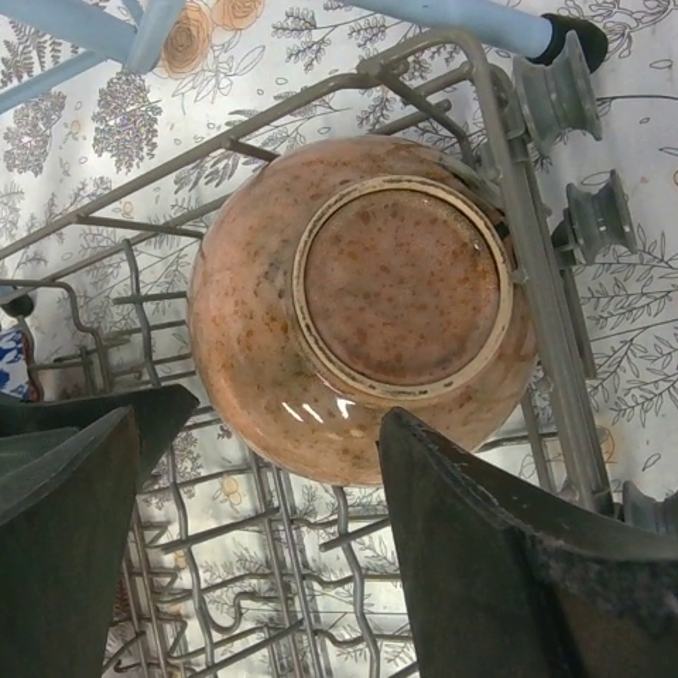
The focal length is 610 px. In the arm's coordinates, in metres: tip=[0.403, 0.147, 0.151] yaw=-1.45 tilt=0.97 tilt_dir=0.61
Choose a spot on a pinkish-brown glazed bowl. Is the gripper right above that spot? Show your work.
Pinkish-brown glazed bowl: pixel (362, 317)
Going straight down, the gripper lands at: (328, 402)
Gap right in the image ≈ 0.009 m
Gap up in the image ≈ 0.025 m
Image right, in the arm's axes = (cos(yaw), sin(yaw)) = (cos(-1.45), sin(-1.45)) = (0.121, -0.993)
Image up, in the arm's axes = (-sin(yaw), cos(yaw)) = (0.993, 0.121)
Move = gap right × image right + gap up × image up = 0.009 × (0.121, -0.993) + 0.025 × (0.993, 0.121) = (0.026, -0.006) m
New position = tip + move = (0.403, 0.147) + (0.026, -0.006) = (0.429, 0.141) m
Length of the move = √(0.026² + (-0.006)²) = 0.027 m
Lined up (within 0.02 m)? 0.027 ≥ 0.02, so no
